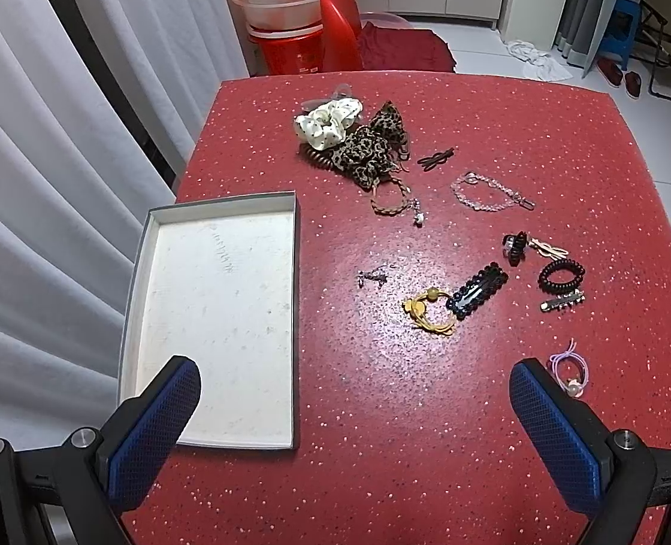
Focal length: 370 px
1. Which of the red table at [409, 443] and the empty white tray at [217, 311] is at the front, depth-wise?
The red table.
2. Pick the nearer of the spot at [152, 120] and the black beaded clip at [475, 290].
The black beaded clip at [475, 290].
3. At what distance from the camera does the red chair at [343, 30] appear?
31.1in.
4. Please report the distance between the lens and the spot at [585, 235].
16.3in.
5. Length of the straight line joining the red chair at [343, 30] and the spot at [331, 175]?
22.0in.
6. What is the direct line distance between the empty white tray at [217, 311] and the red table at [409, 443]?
10.2in.
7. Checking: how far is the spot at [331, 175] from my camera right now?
19.4in.
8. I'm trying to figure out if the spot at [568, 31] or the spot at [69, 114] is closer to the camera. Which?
The spot at [69, 114].
